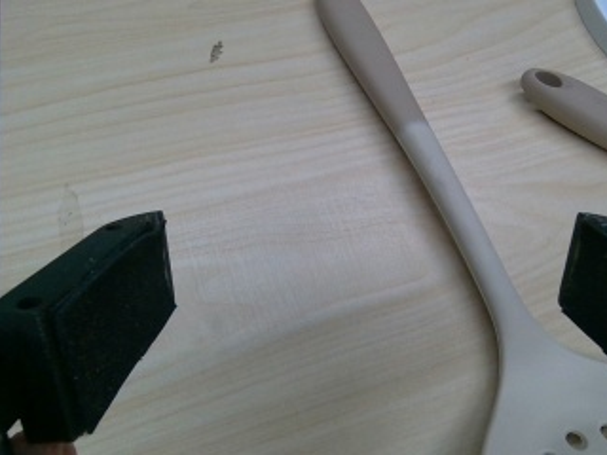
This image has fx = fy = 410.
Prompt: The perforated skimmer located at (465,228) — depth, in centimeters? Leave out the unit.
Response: 16.4

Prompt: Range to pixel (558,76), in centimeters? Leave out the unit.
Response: 19.6

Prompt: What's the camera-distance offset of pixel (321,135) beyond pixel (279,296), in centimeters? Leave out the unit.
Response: 3.2

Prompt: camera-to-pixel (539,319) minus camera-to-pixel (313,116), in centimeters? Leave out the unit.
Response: -4.6

